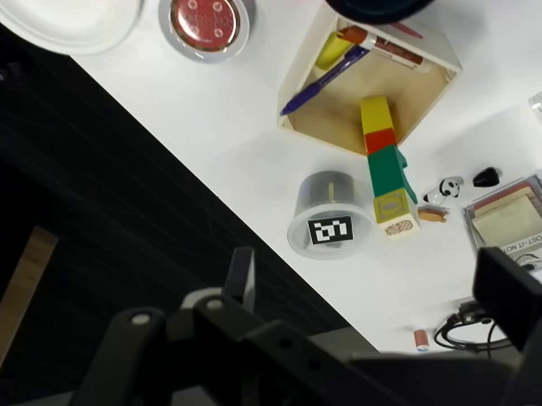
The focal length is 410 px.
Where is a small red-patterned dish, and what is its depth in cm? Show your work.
Position in the image: (205, 24)
Edges: (162, 31), (248, 31)
Size in the image = 248 - 162 = 86 px
Actual size ≈ 8.3 cm
Depth = focal length × actual size / size in the image = 410 × 8.3 / 86 = 39.6 cm
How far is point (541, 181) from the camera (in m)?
0.56
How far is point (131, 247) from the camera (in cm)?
203.0
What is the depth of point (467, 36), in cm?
41.0
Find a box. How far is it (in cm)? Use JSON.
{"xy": [326, 119], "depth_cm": 45.9}
